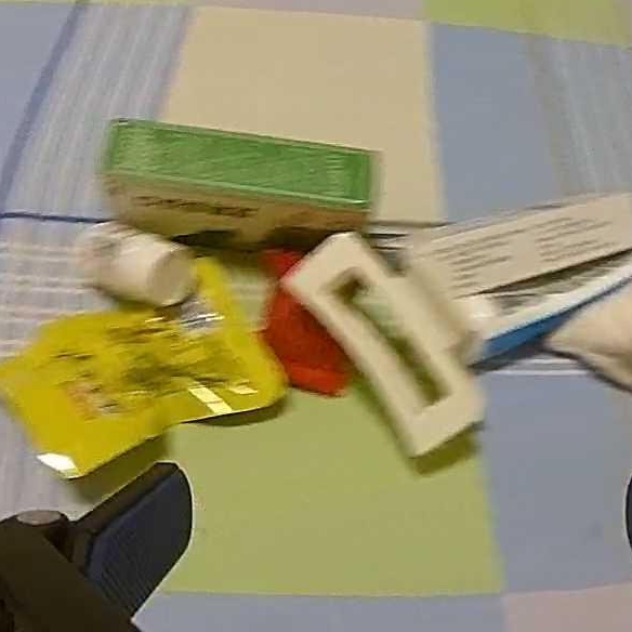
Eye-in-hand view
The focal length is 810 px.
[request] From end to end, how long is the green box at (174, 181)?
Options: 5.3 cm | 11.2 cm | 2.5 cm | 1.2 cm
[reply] 11.2 cm
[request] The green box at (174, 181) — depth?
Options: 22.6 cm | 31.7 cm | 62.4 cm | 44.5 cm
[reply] 31.7 cm
